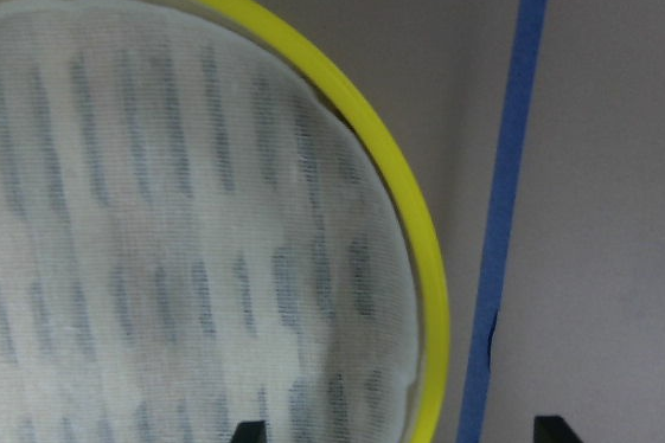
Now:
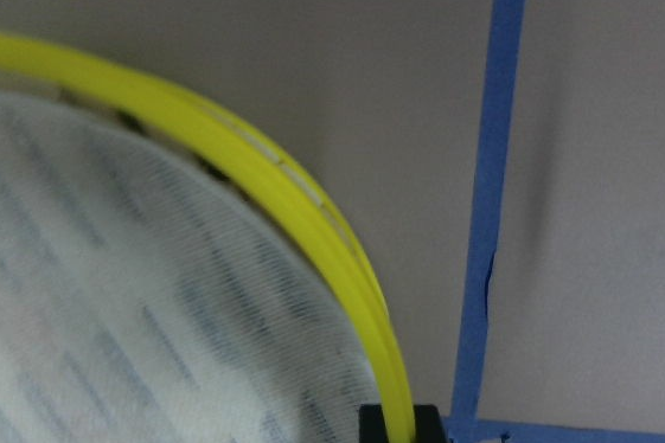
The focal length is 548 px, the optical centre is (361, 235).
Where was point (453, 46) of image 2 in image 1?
[468, 136]
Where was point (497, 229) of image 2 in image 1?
[500, 290]
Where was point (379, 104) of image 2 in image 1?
hidden
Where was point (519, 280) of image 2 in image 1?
[518, 335]
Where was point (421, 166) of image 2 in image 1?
[437, 235]
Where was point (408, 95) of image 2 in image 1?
[429, 175]
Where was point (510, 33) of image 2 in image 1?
[516, 127]
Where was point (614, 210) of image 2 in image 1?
[599, 277]
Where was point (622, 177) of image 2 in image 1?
[606, 249]
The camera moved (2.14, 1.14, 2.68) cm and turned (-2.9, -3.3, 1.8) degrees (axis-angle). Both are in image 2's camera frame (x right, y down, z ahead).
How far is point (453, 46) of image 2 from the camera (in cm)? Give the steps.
Same point in image 1: (468, 136)
Lens distortion: small
Corrected for the turn = (468, 136) rotated by (2.9, 3.3, -1.8) degrees = (499, 102)
Disparity in y = 102 - 46 = 56 px
Pixels from centre = 102 - 235 = -133 px
Depth = (focal length * move down - pixels from centre * move ahead) / disparity = (548 * 1.14 - (-133) * 2.68) / 56 = (624.72 - (-356.44)) / 56 = 981.16 / 56 = 17.5 cm
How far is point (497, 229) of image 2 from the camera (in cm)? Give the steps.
Same point in image 1: (500, 290)
Lens distortion: small
Corrected for the turn = (500, 290) rotated by (2.9, 3.3, -1.8) degrees = (535, 258)
Disparity in x = 535 - 497 = 38 px
Pixels from centre = 535 - 361 = 174 px
Depth = (focal length * move right - pixels from centre * move ahead) / disparity = (548 * 2.14 - 174 * 2.68) / 38 = (1172.72 - 466.32) / 38 = 706.4 / 38 = 18.6 cm
